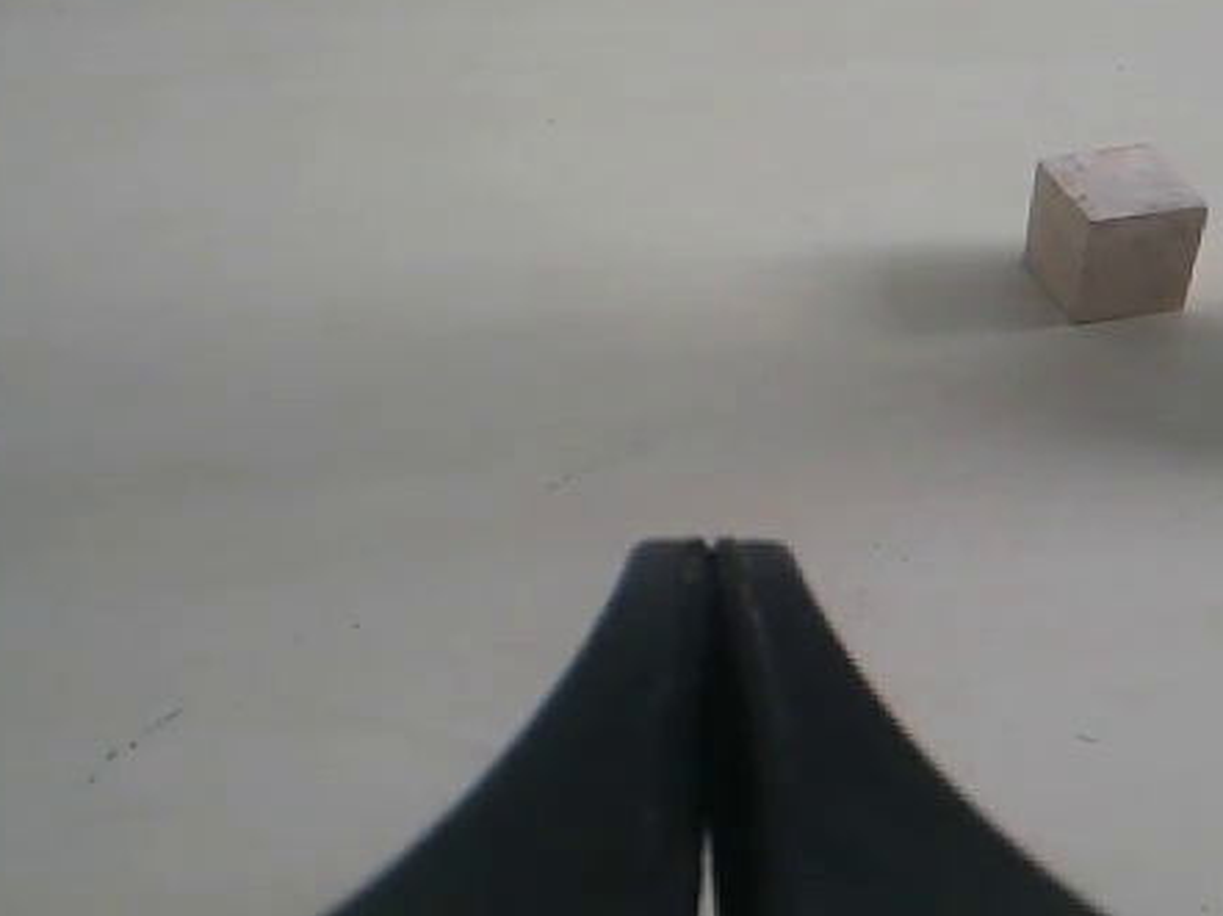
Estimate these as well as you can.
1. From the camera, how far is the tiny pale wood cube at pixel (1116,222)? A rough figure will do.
Close to 42 cm.
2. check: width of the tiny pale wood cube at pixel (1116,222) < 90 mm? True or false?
True
